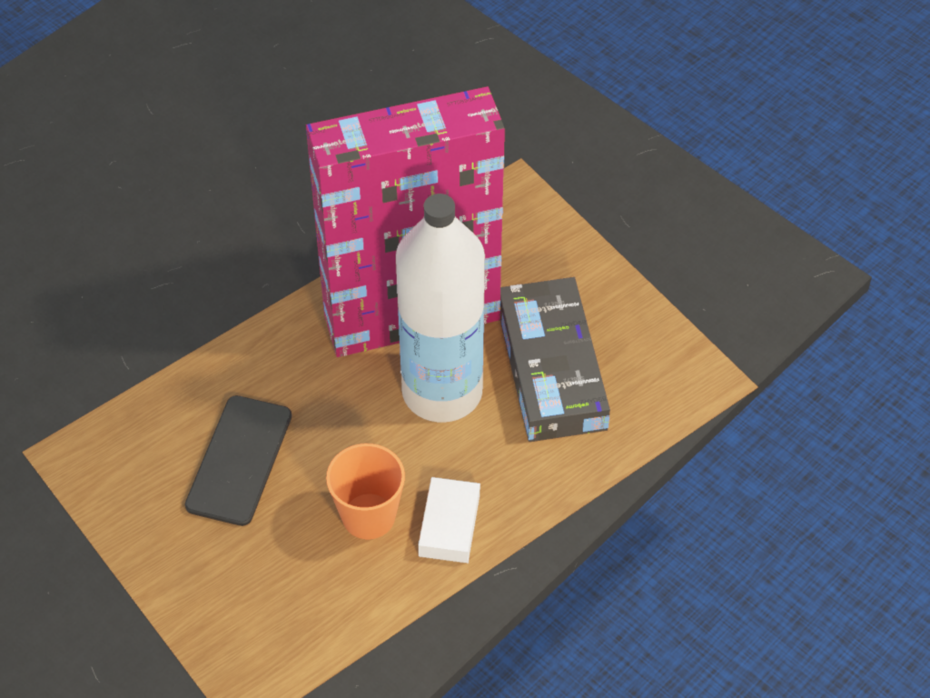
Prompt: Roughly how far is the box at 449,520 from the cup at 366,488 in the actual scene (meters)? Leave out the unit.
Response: 0.10

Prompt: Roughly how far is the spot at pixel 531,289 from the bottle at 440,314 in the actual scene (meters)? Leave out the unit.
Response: 0.23

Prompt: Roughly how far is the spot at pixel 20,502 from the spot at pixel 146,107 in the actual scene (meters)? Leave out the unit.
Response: 0.56

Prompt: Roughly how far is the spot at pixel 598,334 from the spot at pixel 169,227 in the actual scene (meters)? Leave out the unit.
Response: 0.51

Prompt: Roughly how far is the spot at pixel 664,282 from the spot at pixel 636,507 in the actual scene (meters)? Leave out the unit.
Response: 0.29

